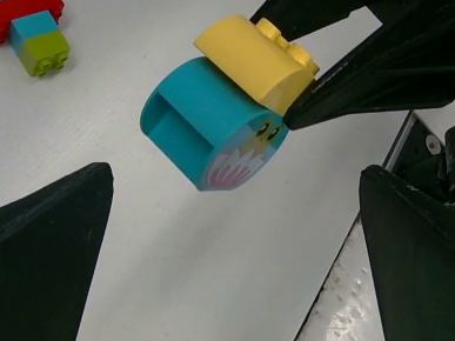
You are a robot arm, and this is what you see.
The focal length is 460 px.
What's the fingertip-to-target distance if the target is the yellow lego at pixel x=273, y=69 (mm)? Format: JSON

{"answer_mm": 36}

